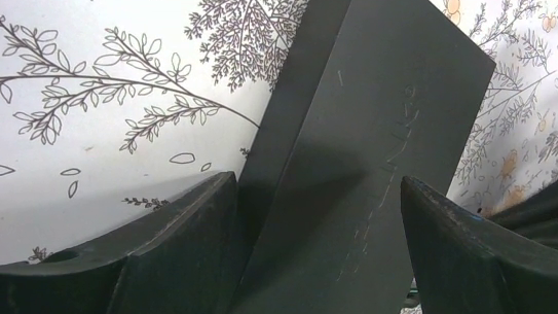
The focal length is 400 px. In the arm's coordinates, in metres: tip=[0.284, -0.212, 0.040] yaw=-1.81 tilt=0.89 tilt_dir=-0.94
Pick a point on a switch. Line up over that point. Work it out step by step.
Switch: at (360, 113)
Where the gripper would land: (317, 185)
Error right in the image ≈ 0.016 m
Error up in the image ≈ 0.026 m
Image right, in the arm's axes = (cos(yaw), sin(yaw)) = (cos(-1.81), sin(-1.81)) = (-0.237, -0.972)
Image up, in the arm's axes = (-sin(yaw), cos(yaw)) = (0.972, -0.237)
Move = error right × image right + error up × image up = 0.016 × (-0.237, -0.972) + 0.026 × (0.972, -0.237) = (0.021, -0.022) m
Goal = tip + move = (0.284, -0.212) + (0.021, -0.022) = (0.305, -0.234) m
Length of the move = √(0.021² + (-0.022)²) = 0.030 m
Lined up to begin with (within 0.02 m)? 0.030 ≥ 0.02, so no
